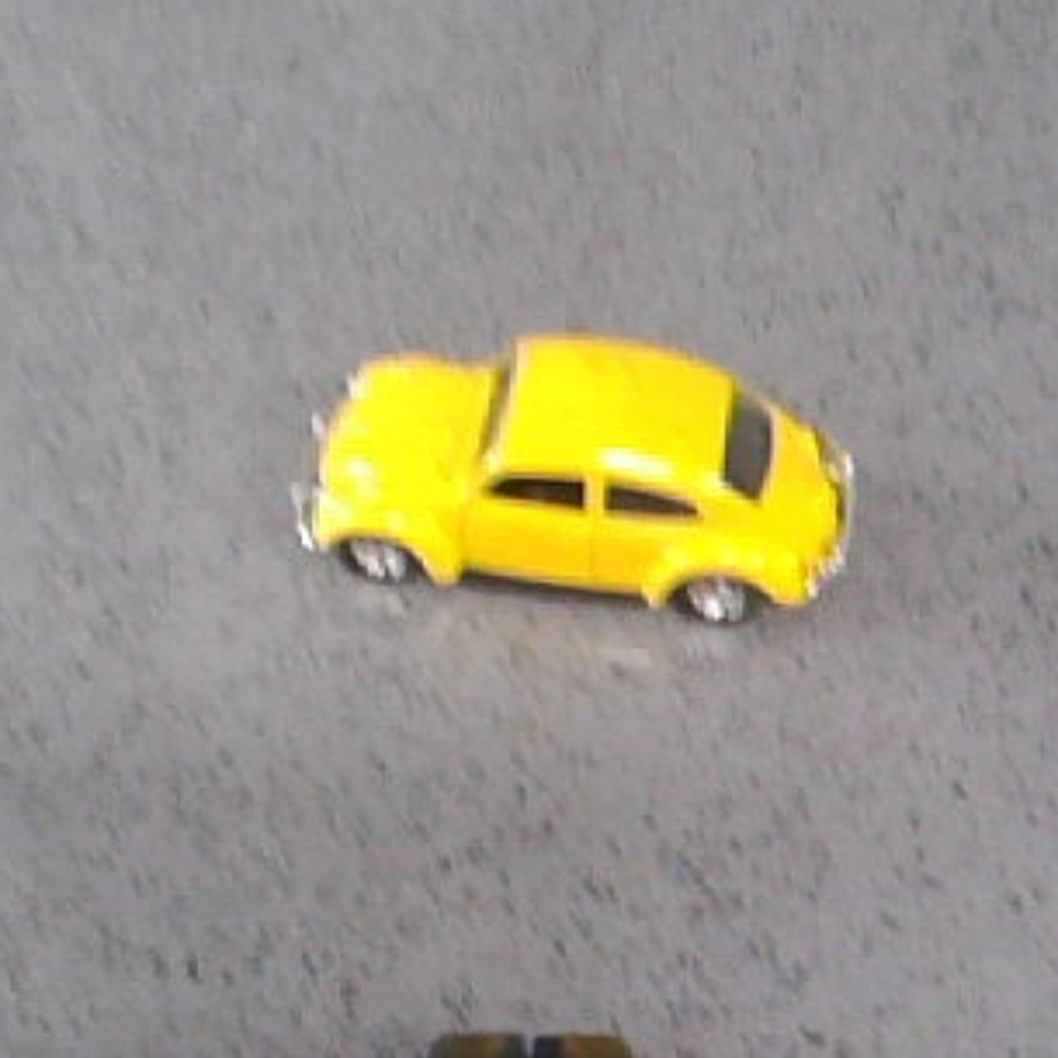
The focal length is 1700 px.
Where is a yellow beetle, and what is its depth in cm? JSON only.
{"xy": [574, 459], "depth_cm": 32.5}
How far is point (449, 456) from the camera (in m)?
0.338
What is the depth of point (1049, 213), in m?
0.411
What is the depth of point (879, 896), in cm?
31.2
